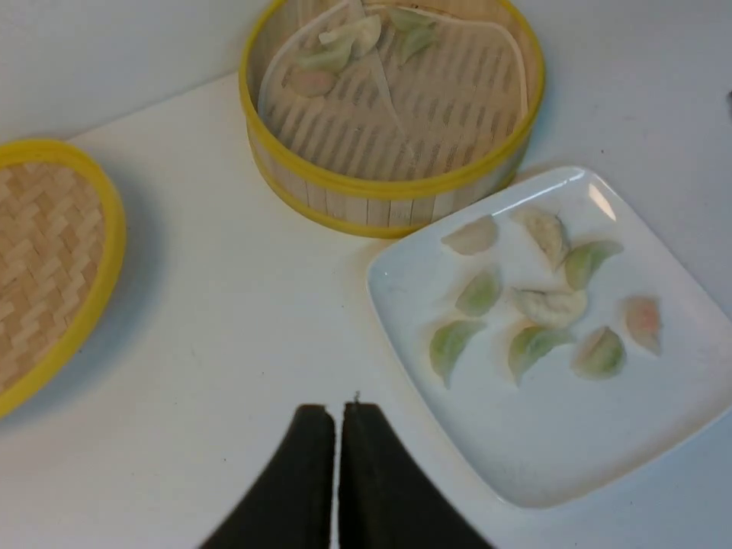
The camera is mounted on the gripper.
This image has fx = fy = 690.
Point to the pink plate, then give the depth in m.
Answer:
I don't see the pink plate anywhere in the frame.
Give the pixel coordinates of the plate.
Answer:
(593,435)
